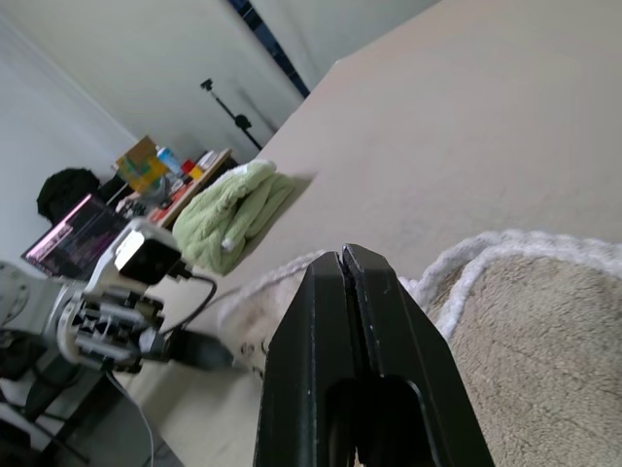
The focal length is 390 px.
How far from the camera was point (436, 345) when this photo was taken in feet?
0.21

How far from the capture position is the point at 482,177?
0.840 ft

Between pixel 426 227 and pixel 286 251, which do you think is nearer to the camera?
pixel 426 227

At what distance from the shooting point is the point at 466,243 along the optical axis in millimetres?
193

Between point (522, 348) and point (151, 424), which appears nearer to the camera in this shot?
point (522, 348)

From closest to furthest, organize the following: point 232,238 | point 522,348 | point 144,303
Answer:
point 522,348 < point 144,303 < point 232,238

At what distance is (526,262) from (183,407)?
10.76 inches

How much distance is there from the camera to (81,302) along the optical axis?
0.957 ft

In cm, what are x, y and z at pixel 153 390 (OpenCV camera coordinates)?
(-14.6, 14.9, 36.3)

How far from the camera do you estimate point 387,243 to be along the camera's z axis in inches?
10.95

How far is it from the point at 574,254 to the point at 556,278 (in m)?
0.01

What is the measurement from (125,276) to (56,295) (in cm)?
6.7

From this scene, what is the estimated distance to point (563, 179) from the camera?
0.684 feet

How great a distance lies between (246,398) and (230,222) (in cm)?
23.7

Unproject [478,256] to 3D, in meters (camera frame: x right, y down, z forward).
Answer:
(0.082, 0.011, 0.182)

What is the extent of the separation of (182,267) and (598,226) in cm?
29.8

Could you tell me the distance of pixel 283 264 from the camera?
367 millimetres

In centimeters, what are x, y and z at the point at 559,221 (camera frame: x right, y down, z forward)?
(12.6, -0.6, 18.9)

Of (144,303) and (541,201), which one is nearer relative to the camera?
(541,201)

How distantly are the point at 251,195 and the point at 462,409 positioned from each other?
42.6 cm

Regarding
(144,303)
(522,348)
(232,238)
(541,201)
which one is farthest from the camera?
(232,238)

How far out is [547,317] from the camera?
0.499ft

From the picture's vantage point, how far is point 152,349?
0.26 metres
